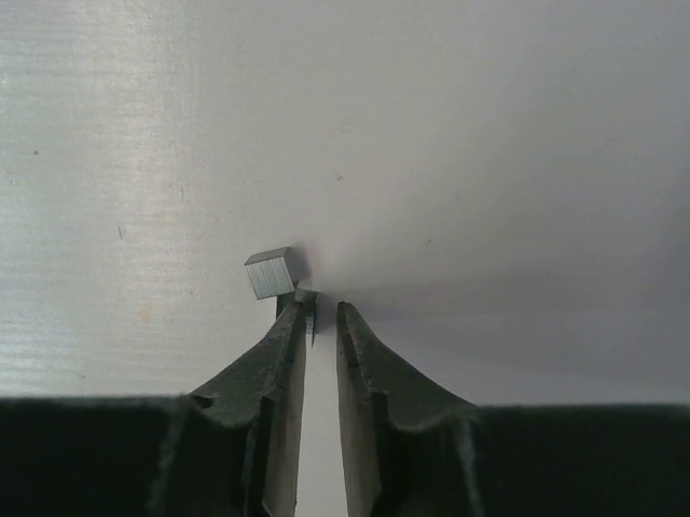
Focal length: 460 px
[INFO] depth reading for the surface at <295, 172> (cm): 14
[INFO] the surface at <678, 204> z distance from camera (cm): 13
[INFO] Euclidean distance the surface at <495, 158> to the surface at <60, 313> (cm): 15
